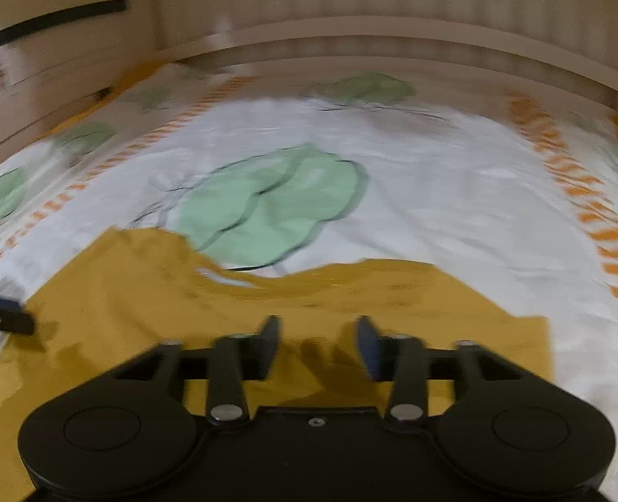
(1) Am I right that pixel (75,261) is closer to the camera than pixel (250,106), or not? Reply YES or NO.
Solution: YES
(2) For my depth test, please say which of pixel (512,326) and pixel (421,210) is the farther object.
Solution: Pixel (421,210)
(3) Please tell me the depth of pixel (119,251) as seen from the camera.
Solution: 26.6 cm
